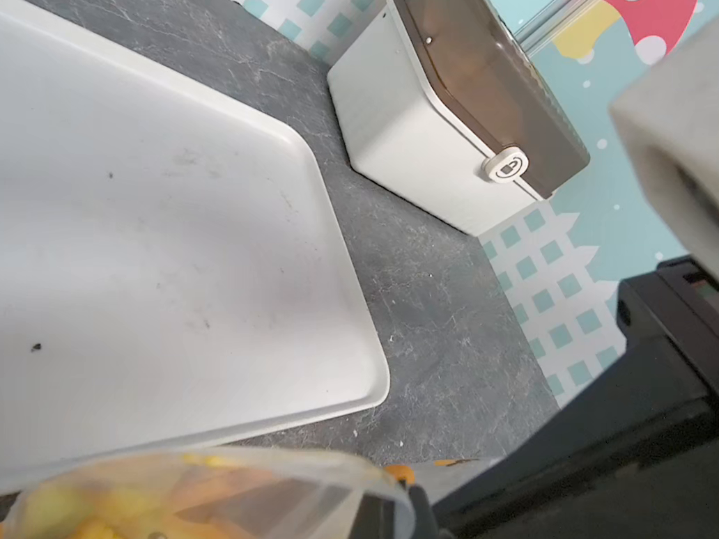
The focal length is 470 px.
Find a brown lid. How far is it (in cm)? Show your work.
Position in the image: (483, 76)
Endpoints: (446, 107), (524, 54)
Size in pixels = sqrt((524 - 446)**2 + (107 - 54)**2) = 94 px
Actual size ~ 9.4 cm
Distance from the camera = focal length * actual size / size in pixels = 470 * 9.4 / 94 = 47.0 cm
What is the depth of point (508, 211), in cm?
71.6
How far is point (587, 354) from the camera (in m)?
0.726
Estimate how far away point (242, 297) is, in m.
0.322
